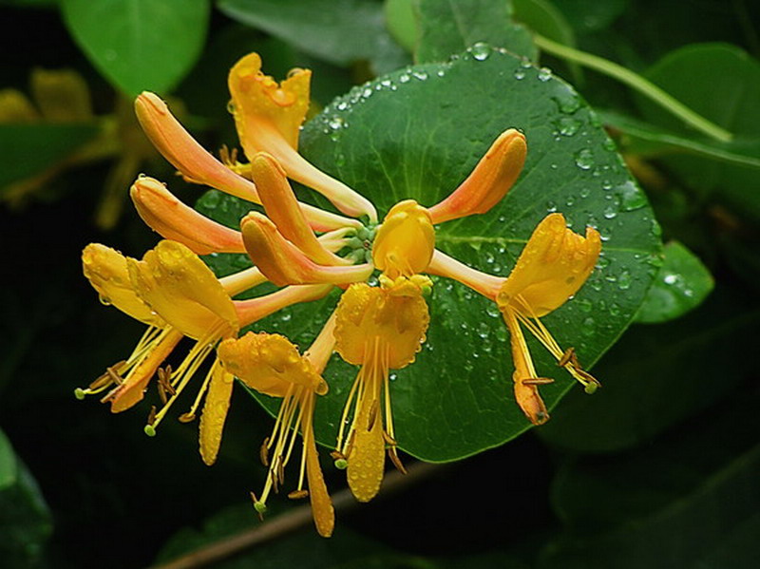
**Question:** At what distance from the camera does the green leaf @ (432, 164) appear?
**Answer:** The camera is 0.187 m from the green leaf @ (432, 164).

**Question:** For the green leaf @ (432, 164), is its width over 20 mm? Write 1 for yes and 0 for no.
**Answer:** 1

